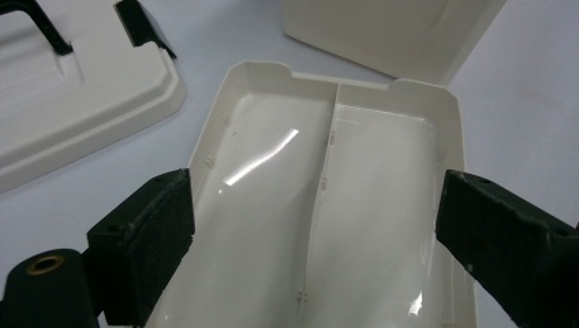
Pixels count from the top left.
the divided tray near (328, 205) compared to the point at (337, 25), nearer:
divided tray near (328, 205)
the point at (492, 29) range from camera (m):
0.278
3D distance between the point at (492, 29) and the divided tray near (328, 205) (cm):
24.1
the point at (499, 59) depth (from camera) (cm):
25.9
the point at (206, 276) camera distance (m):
0.180
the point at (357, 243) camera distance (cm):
18.7
